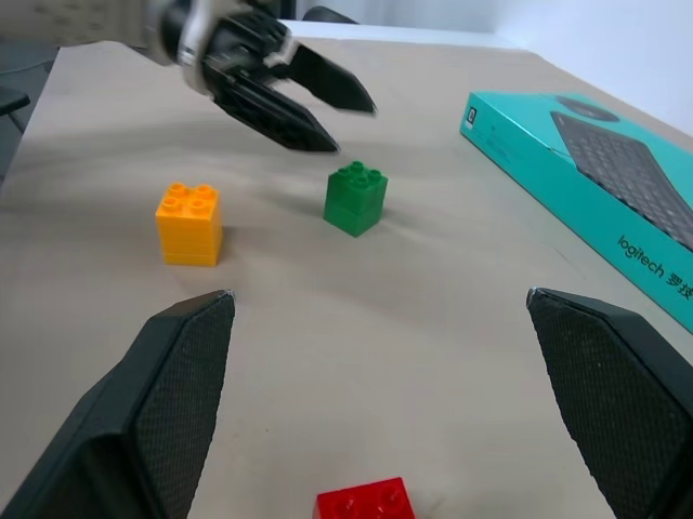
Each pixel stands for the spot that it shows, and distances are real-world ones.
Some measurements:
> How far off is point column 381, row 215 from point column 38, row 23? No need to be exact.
25 centimeters
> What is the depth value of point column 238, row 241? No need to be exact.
28 centimeters
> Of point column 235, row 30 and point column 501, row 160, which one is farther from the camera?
point column 501, row 160
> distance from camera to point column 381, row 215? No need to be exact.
32 centimeters
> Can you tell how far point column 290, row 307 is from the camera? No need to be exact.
25 centimeters
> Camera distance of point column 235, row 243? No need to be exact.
28 centimeters
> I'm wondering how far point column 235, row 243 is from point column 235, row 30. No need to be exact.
13 centimeters
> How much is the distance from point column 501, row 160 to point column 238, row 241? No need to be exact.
27 centimeters
